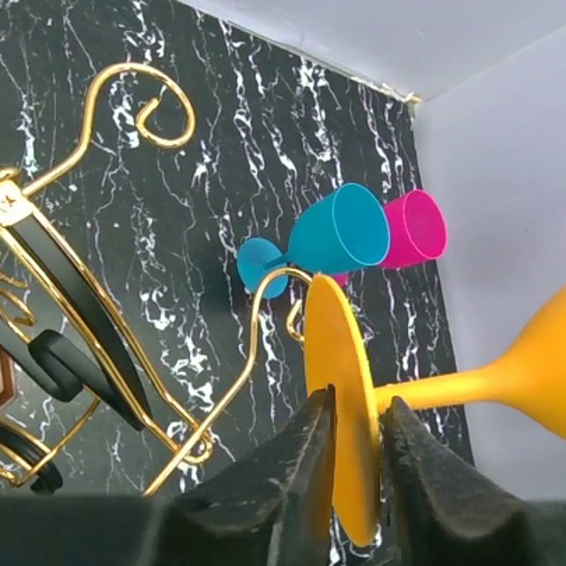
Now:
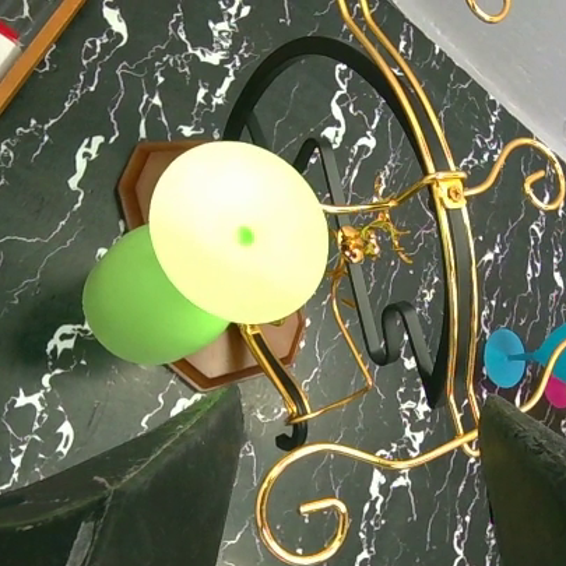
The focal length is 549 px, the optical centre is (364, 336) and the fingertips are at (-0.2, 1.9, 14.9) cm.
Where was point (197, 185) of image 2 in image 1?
out of view
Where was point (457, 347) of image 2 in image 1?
[120, 372]
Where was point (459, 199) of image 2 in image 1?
[16, 208]
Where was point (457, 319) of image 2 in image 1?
[101, 345]
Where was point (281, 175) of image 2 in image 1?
out of view
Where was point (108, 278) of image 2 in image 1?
out of view
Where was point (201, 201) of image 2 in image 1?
out of view
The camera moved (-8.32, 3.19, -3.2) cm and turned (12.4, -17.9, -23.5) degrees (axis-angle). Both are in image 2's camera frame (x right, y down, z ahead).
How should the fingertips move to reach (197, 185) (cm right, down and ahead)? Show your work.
Match in image 1: out of view, so can't triangulate
Estimated depth ~ 21.2 cm
Right of the camera = (x - centre x) * depth / focal length = (197 - 364) * 21.2 / 549 = -6.4 cm
Down from the camera = (y - centre y) * depth / focal length = (185 - 336) * 21.2 / 549 = -5.8 cm
Offset = (right, down, depth) - fingertips = (-6.4, -5.8, 21.2) - (-0.2, 1.9, 14.9) = (-6.2, -7.7, 6.3) cm
Would the fingertips close on that exact spot? no
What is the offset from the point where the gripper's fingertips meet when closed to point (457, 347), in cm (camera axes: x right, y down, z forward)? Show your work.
Match in image 1: (120, 372)
Lens distortion: small
Without the rotation = (120, 372) rotated by (-12.4, 17.9, 23.5) degrees = (281, 422)
Parallax in x = 281 - 457 = -176 px
Pixels from centre = 281 - 364 = -83 px
Depth = (focal length * move right - pixels from centre * move ahead) / parallax = (549 * (-8.32) - (-83) * (-3.2)) / (-176) = (-4567.68 - 265.6) / (-176) = -4833.28 / (-176) = 27.5 cm
Right of the camera = (x - centre x) * depth / focal length = (457 - 364) * 27.5 / 549 = 4.7 cm
Down from the camera = (y - centre y) * depth / focal length = (347 - 336) * 27.5 / 549 = 0.6 cm
Offset = (right, down, depth) - fingertips = (4.7, 0.6, 27.5) - (-0.2, 1.9, 14.9) = (4.9, -1.3, 12.6) cm
Would the fingertips close on that exact spot? no
